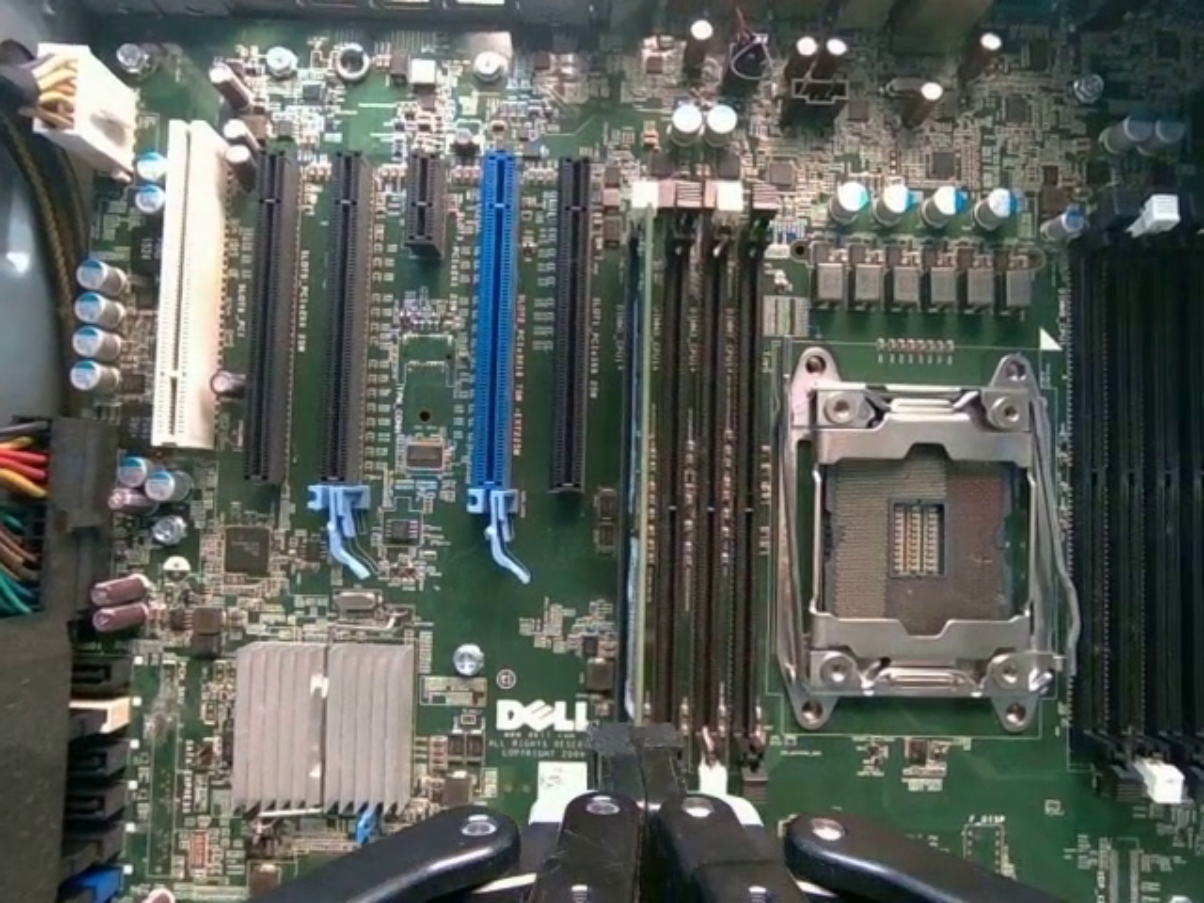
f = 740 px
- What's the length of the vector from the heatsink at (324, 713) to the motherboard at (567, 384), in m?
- 0.108m
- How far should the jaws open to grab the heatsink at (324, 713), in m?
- 0.045m
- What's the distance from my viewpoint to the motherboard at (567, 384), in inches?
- 7.7in
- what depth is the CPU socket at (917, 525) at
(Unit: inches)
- 8.0in
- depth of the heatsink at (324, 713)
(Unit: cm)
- 19.4cm
